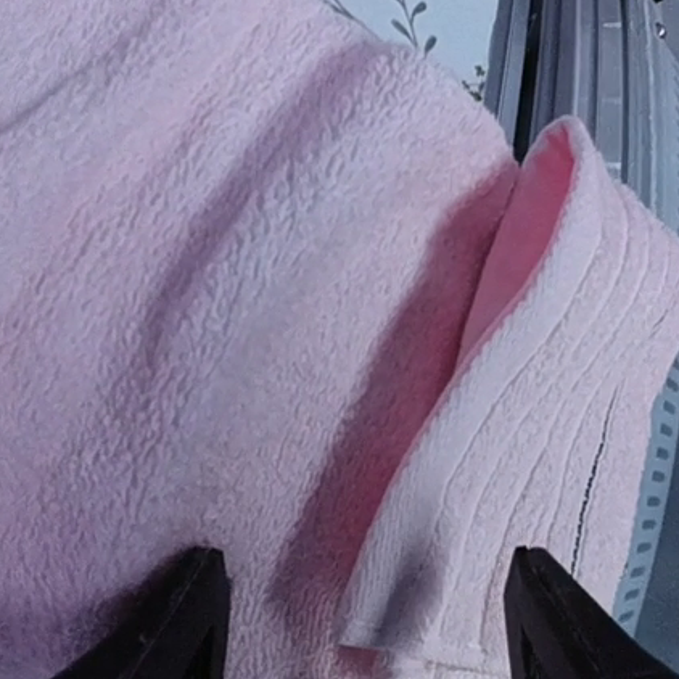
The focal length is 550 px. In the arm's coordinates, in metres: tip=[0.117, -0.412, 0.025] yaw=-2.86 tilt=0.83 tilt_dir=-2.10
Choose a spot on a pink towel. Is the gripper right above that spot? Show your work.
Pink towel: pixel (179, 221)
Spot straight below the gripper: (351, 567)
Offset right in the image ≈ -0.029 m
Offset up in the image ≈ 0.066 m
Image right, in the arm's axes = (cos(yaw), sin(yaw)) = (cos(-2.86), sin(-2.86)) = (-0.961, -0.278)
Image up, in the arm's axes = (-sin(yaw), cos(yaw)) = (0.278, -0.961)
Move = offset right * image right + offset up * image up = -0.029 * (-0.961, -0.278) + 0.066 * (0.278, -0.961) = (0.046, -0.055) m
New position = tip + move = (0.117, -0.412) + (0.046, -0.055) = (0.163, -0.467) m
Length of the move = sqrt(0.046^2 + (-0.055)^2) = 0.072 m
Lined up (within 0.02 m)? 0.072 >= 0.02, so no
